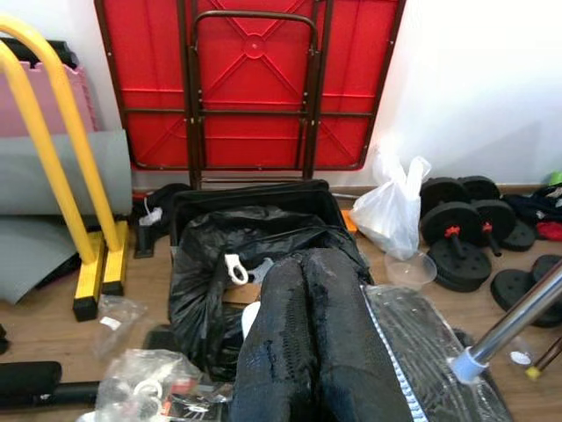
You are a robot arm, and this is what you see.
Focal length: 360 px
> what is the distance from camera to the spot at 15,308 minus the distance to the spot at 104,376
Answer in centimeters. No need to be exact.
It's 19 centimeters deeper.
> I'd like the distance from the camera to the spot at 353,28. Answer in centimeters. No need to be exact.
Its depth is about 105 centimeters.
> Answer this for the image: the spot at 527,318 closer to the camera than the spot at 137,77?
Yes
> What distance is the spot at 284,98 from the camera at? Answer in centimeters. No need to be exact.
Its depth is about 115 centimeters.
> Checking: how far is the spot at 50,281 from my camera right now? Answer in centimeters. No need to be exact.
110 centimeters, roughly.
